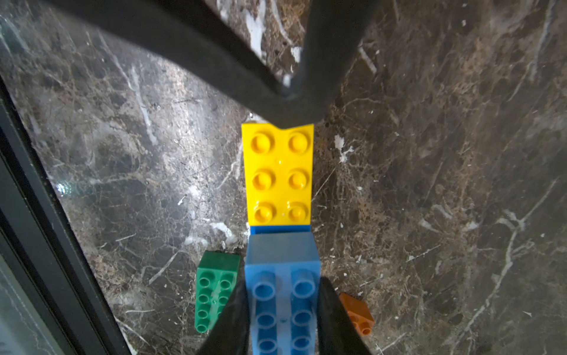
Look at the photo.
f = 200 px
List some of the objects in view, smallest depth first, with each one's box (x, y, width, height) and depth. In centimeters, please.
1. yellow toy brick: [242, 123, 72, 103]; 9.1 cm
2. dark blue toy brick: [250, 225, 61, 10]; 10.2 cm
3. green toy brick: [195, 251, 46, 82]; 15.9 cm
4. orange toy brick: [339, 293, 36, 43]; 18.6 cm

